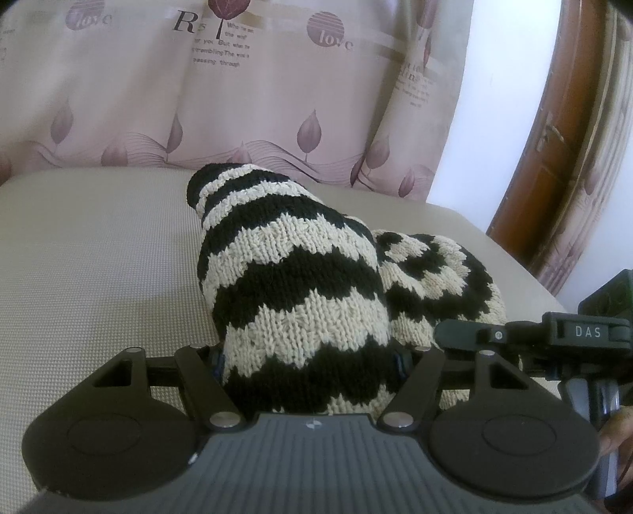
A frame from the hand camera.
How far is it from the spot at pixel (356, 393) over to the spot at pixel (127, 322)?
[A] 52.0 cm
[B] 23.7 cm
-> [B] 23.7 cm
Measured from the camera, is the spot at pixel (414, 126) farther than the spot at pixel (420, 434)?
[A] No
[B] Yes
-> [B] Yes
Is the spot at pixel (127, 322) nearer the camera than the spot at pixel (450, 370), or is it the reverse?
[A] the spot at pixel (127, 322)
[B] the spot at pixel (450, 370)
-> [B] the spot at pixel (450, 370)
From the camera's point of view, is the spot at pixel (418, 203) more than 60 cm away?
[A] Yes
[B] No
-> [A] Yes
